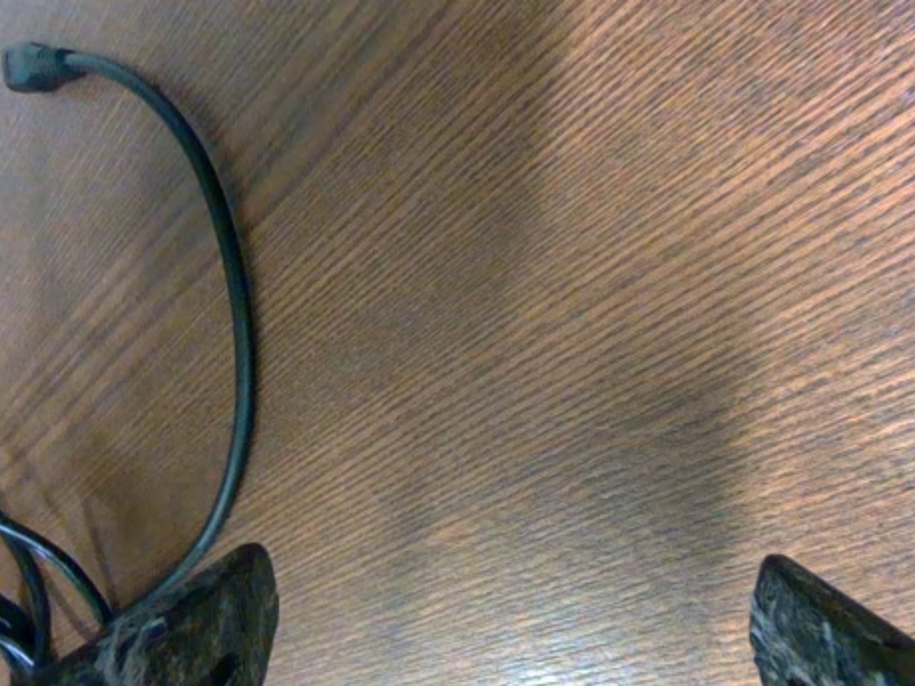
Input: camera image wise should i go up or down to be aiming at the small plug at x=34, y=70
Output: Up
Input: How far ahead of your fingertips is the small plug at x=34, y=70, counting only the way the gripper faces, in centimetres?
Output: About 18 centimetres
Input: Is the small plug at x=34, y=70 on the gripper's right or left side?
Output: Left
